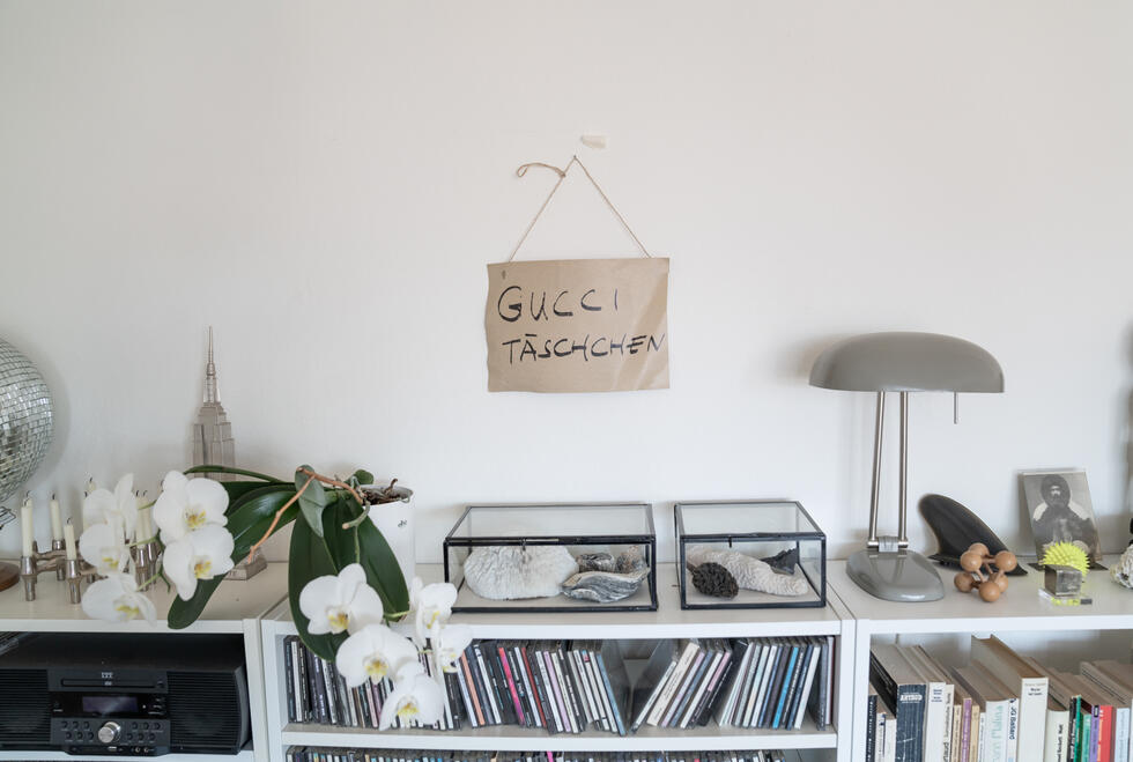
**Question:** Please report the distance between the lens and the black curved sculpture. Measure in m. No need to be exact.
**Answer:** 1.3 m

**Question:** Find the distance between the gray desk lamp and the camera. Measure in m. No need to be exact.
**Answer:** 1.1 m

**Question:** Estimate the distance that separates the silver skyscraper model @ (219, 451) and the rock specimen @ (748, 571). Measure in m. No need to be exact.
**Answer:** 0.8 m

